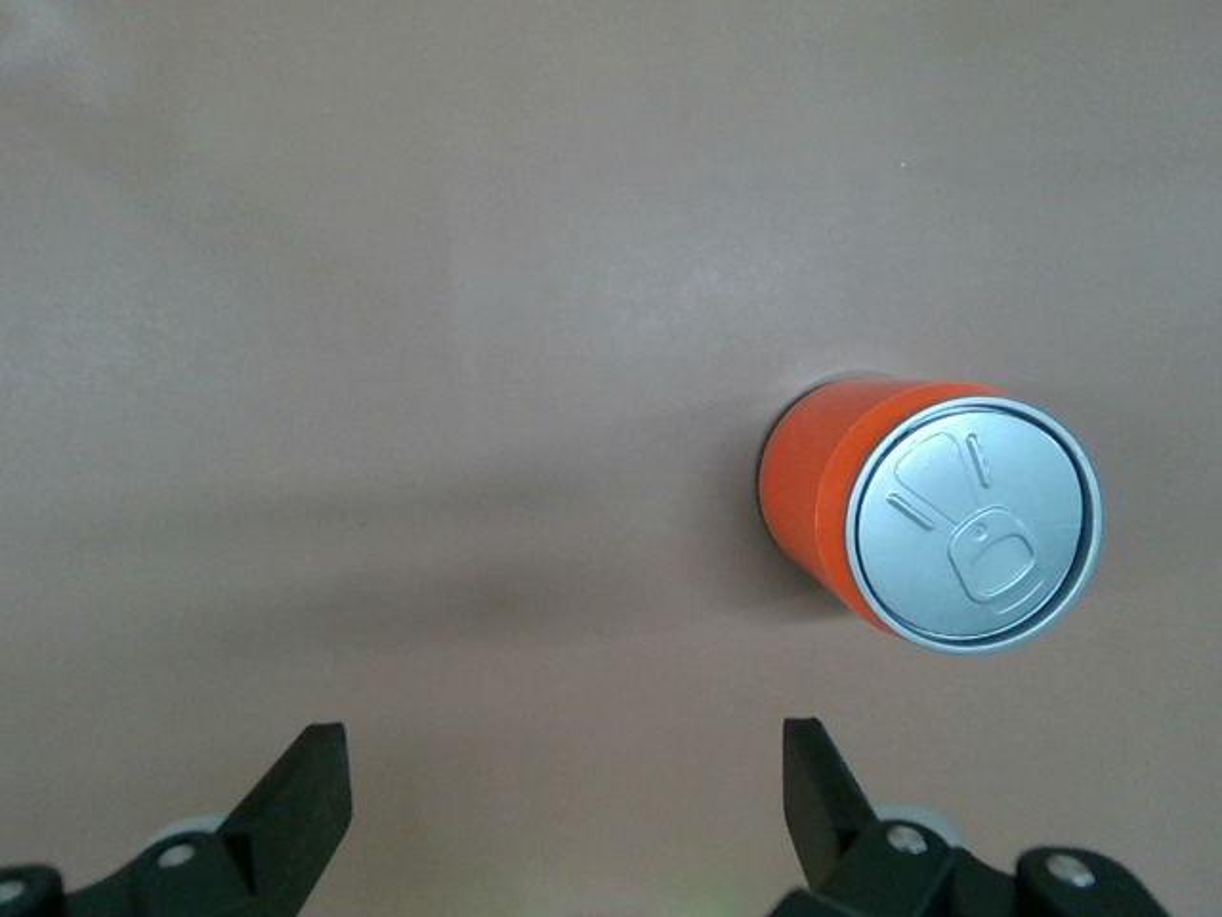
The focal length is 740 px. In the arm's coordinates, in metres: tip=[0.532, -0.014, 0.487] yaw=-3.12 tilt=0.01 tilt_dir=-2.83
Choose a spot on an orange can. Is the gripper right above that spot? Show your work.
Orange can: pixel (940, 505)
Spot straight below the gripper: (593, 466)
Gap right in the image ≈ 0.217 m
Gap up in the image ≈ -0.004 m
Image right, in the arm's axes = (cos(yaw), sin(yaw)) = (cos(-3.12), sin(-3.12)) = (-1.000, -0.022)
Image up, in the arm's axes = (-sin(yaw), cos(yaw)) = (0.022, -1.000)
Move = gap right × image right + gap up × image up = 0.217 × (-1.000, -0.022) + (-0.004) × (0.022, -1.000) = (-0.217, -0.001) m
Target = tip + move = (0.532, -0.014) + (-0.217, -0.001) = (0.315, -0.015) m
Length of the move = √((-0.217)² + (-0.001)²) = 0.217 m
Lined up (within 0.02 m)? 0.217 ≥ 0.02, so no
